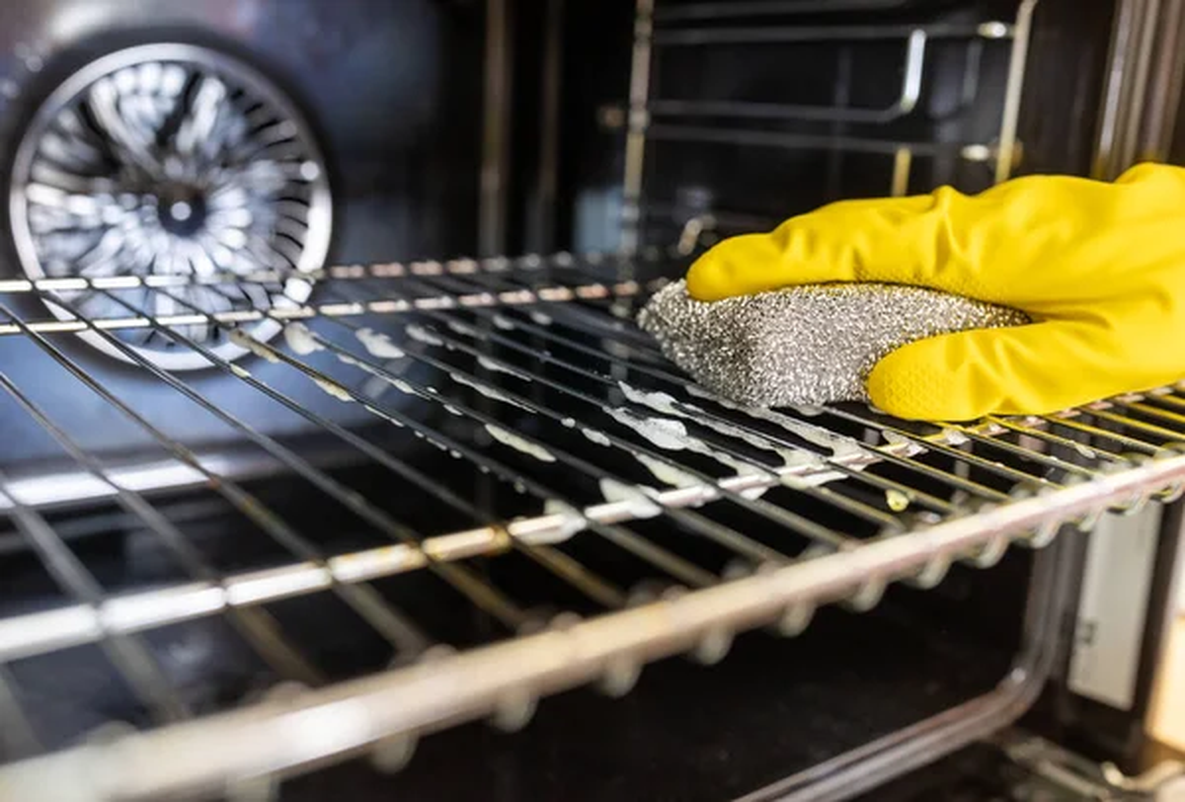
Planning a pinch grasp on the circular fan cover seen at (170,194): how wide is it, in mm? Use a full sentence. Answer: From the image, the width of the circular fan cover seen at (170,194) is estimated at 138 mm.
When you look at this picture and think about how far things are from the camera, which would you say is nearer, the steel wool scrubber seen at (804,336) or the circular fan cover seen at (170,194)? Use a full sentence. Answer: Of the steel wool scrubber seen at (804,336) and the circular fan cover seen at (170,194), the camera is closer to the steel wool scrubber.
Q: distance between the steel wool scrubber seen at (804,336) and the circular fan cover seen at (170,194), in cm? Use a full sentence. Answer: The actual distance between the steel wool scrubber seen at (804,336) and the circular fan cover seen at (170,194) is close to 32.7 cm.
